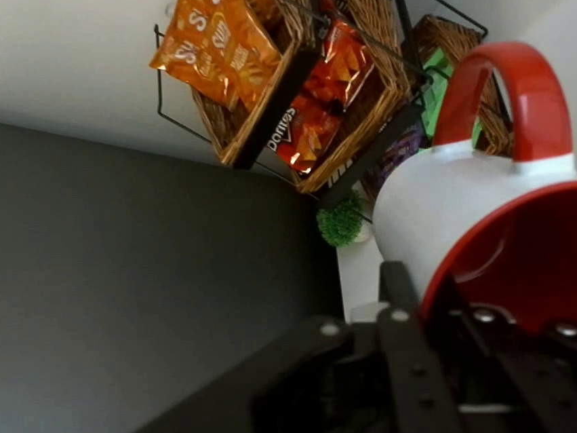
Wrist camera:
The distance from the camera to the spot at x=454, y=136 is 7in.
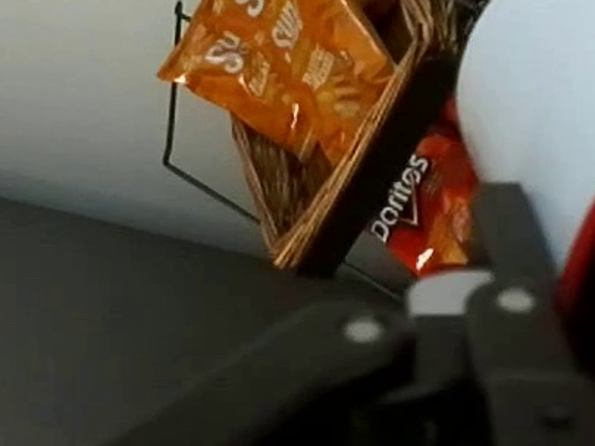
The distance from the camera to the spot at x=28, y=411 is 43in.
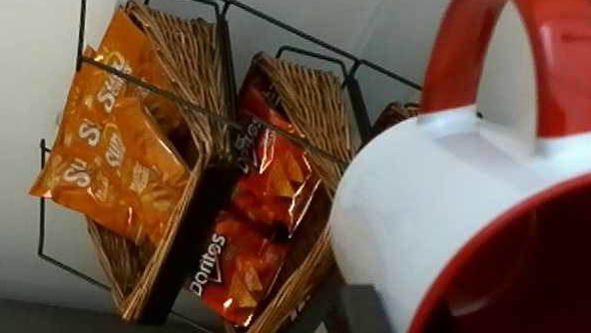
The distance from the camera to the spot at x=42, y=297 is 47in.
